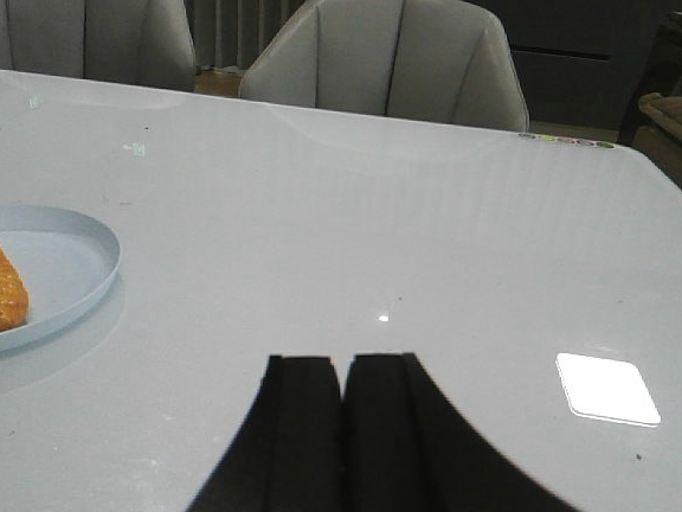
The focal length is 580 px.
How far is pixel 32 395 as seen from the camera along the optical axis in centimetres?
33.4

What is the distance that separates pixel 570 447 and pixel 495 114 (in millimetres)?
689

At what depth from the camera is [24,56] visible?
113.0cm

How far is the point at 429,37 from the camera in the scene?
992 mm

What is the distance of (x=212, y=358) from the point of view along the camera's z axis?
37.6cm

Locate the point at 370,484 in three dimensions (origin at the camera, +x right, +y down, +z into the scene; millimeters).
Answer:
(4, 32, 83)

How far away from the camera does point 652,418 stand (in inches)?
14.58

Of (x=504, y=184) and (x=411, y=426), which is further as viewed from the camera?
(x=504, y=184)

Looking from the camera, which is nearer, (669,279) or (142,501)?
(142,501)

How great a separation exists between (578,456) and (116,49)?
111.2 cm

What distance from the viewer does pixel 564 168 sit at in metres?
0.763

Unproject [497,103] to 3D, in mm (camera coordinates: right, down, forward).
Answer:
(250, -243, 931)

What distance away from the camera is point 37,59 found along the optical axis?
1.139 m

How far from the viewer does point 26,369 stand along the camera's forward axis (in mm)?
352

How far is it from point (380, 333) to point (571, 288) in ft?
0.616

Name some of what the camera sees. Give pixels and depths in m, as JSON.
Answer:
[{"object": "plate", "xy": [82, 268], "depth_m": 0.448}]

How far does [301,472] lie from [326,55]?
100.3cm

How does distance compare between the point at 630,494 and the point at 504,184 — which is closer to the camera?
the point at 630,494
